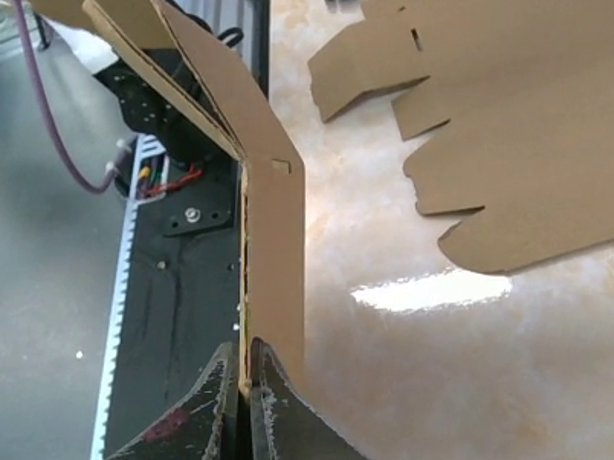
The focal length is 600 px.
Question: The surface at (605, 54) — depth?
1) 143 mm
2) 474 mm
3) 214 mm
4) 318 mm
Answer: 2

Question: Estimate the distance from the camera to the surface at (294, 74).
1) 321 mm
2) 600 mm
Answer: 2

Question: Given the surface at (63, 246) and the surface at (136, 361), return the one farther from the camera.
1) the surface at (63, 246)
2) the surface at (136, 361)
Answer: 1

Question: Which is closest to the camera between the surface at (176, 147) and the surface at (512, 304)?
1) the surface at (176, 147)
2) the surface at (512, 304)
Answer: 2

